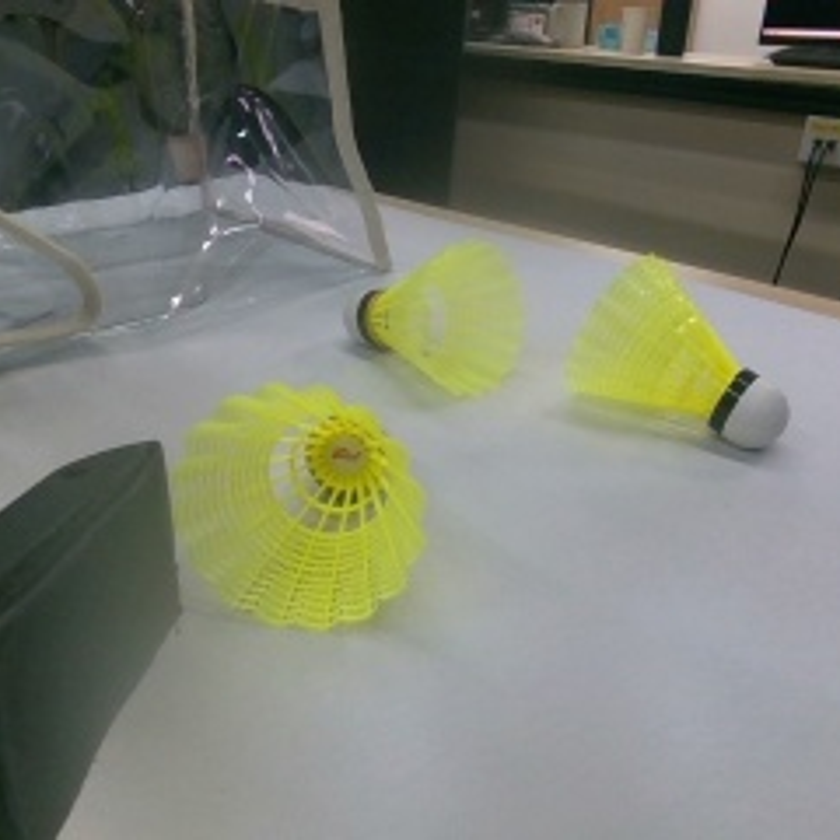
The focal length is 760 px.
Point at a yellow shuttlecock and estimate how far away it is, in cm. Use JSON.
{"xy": [302, 498], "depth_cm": 23.0}
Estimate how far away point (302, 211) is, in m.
0.424
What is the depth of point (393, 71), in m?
1.311
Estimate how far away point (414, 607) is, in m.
0.208
